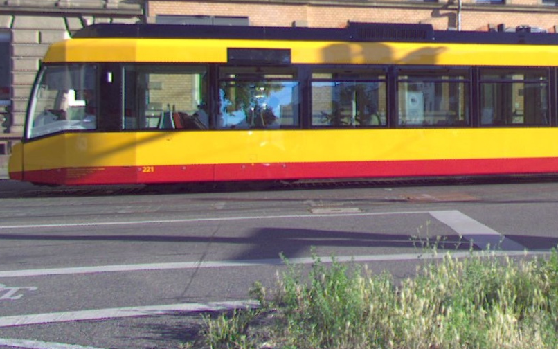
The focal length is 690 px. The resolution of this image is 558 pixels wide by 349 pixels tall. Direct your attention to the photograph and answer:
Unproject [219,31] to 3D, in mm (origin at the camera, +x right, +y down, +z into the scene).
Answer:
(-1150, -2763, 14069)

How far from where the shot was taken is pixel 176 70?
53.1ft

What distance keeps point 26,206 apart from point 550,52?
34.6 ft

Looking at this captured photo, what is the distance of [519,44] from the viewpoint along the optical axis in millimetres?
13968

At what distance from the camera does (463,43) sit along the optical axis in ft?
46.2

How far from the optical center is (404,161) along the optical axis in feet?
46.1

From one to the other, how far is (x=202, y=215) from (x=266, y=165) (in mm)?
3386

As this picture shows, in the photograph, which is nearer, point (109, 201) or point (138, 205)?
point (138, 205)

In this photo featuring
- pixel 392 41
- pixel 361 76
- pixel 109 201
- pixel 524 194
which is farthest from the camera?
pixel 361 76

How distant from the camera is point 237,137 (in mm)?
13915

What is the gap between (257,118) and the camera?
1396 cm

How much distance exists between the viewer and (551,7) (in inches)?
852

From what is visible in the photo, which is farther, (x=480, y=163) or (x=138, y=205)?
(x=480, y=163)

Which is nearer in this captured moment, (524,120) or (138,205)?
(138,205)

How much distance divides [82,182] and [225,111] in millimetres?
3397

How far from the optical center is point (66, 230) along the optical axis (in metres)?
9.80

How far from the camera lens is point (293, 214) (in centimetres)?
1043

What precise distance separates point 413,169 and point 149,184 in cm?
517

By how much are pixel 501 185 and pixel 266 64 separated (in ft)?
17.6

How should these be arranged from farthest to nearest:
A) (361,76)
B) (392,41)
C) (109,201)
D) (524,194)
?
(361,76) → (392,41) → (109,201) → (524,194)

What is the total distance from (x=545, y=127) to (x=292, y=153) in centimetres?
543

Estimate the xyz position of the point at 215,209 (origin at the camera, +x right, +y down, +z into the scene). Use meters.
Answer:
(-0.97, 0.53, 11.65)

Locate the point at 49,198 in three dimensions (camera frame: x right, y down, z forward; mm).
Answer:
(-4237, 392, 14339)
